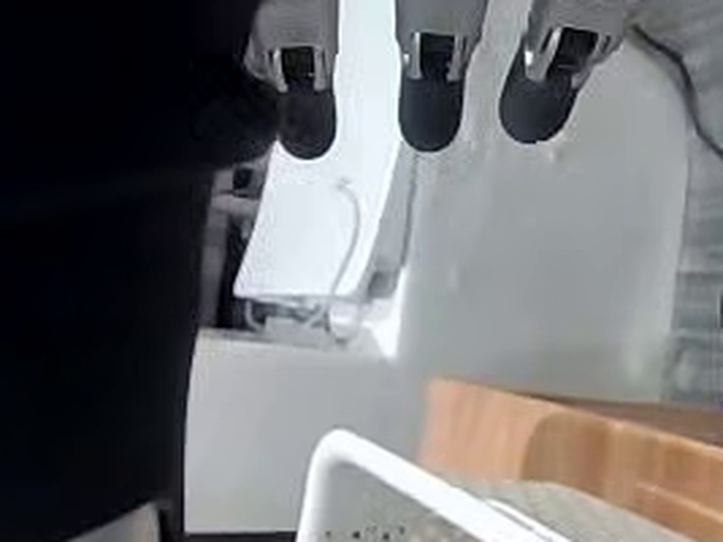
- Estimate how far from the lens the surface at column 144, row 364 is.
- 6.7cm, roughly.
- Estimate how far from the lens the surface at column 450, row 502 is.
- 38.0cm, roughly.
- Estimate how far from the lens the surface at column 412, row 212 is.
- 83.8cm, roughly.
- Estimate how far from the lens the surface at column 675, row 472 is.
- 48.0cm, roughly.
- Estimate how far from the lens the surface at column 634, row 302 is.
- 98.0cm, roughly.
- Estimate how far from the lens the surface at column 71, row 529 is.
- 6.1cm, roughly.
